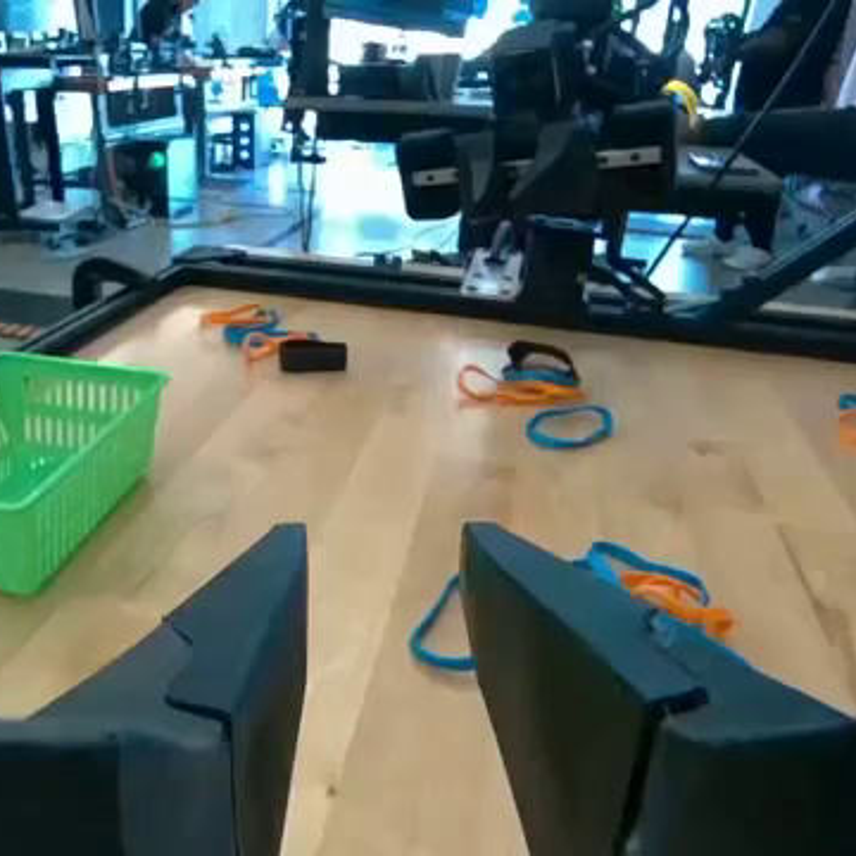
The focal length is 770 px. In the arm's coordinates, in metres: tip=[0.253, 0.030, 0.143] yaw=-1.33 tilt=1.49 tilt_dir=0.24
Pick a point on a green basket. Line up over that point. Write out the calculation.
Green basket: pixel (3, 507)
Going straight down, the gripper lands: below the picture
Offset right in the picture ≈ -0.130 m
Offset up in the picture ≈ 0.172 m
Picture right, in the arm's axes = (cos(yaw), sin(yaw)) = (cos(-1.33), sin(-1.33)) = (0.238, -0.971)
Picture up, in the arm's axes = (-sin(yaw), cos(yaw)) = (0.971, 0.238)
Move = offset right × picture right + offset up × picture up = -0.130 × (0.238, -0.971) + 0.172 × (0.971, 0.238) = (0.136, 0.167) m
Target = tip + move = (0.253, 0.030) + (0.136, 0.167) = (0.389, 0.197) m
Distance to move = √(0.136² + 0.167²) = 0.215 m
Already lined up (within 0.02 m)? 0.215 ≥ 0.02, so no
